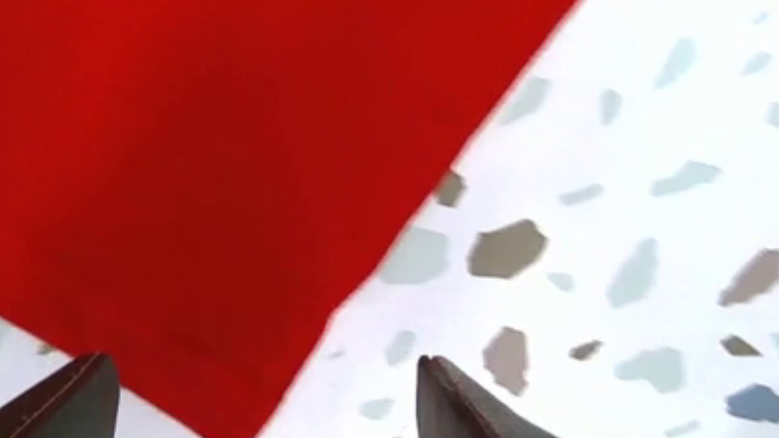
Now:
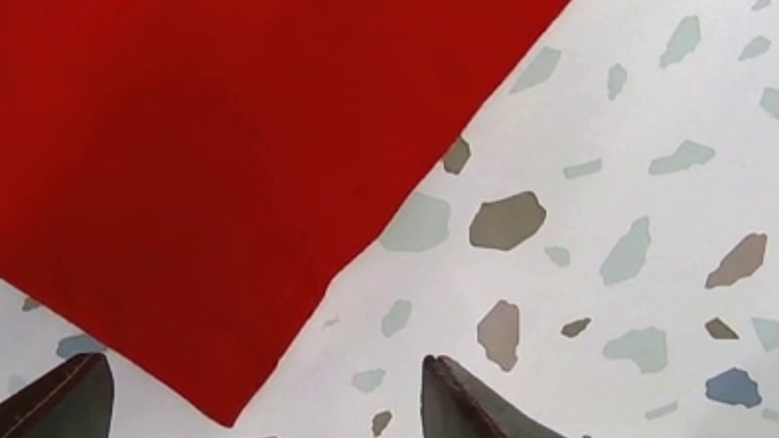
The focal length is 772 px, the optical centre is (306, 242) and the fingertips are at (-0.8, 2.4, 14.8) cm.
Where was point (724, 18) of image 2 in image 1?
[721, 36]
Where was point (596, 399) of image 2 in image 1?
[612, 420]
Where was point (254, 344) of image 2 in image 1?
[261, 376]
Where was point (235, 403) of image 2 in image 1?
[247, 434]
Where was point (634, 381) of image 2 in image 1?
[650, 401]
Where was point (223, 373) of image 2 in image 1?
[233, 406]
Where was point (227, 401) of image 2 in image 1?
[239, 433]
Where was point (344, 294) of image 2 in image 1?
[347, 328]
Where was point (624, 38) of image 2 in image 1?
[614, 62]
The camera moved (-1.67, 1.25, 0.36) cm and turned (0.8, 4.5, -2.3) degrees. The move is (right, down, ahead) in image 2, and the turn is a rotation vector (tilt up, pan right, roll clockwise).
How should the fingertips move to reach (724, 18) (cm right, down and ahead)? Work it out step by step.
In image 1: (721, 36)
Lens distortion: small
Corrected for the turn = (721, 36) rotated by (-0.8, -4.5, 2.3) degrees = (652, 70)
Shift in x = 652 - 724 = -72 px
Pixels from centre = 652 - 306 = 346 px
Depth = (focal length * move right - pixels from centre * move ahead) / shift = (772 * (-1.67) - 346 * 0.36) / (-72) = (-1289.24 - 124.56) / (-72) = -1413.8 / (-72) = 19.6 cm
Right of the camera ≈ 10.7 cm
Down from the camera ≈ -5.8 cm
Offset = (right, down, depth) - fingertips = (10.7, -5.8, 19.6) - (-0.8, 2.4, 14.8) = (11.5, -8.2, 4.8) cm
If I closed now, would that point be between the fingertips? no
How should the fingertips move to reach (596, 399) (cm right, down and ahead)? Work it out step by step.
In image 1: (612, 420)
Lens distortion: small
Corrected for the turn = (612, 420) rotated by (-0.8, -4.5, 2.3) degrees = (537, 437)
Shift in x = 537 - 596 = -59 px
Pixels from centre = 537 - 306 = 231 px
Depth = (focal length * move right - pixels from centre * move ahead) / shift = (772 * (-1.67) - 231 * 0.36) / (-59) = (-1289.24 - 83.16) / (-59) = -1372.4 / (-59) = 23.3 cm
Right of the camera = (x - centre x) * depth / focal length = (596 - 306) * 23.3 / 772 = 8.8 cm
Down from the camera = (y - centre y) * depth / focal length = (399 - 242) * 23.3 / 772 = 4.7 cm
Offset = (right, down, depth) - fingertips = (8.8, 4.7, 23.3) - (-0.8, 2.4, 14.8) = (9.6, 2.3, 8.5) cm
If I closed now, would that point be between the fingertips? no
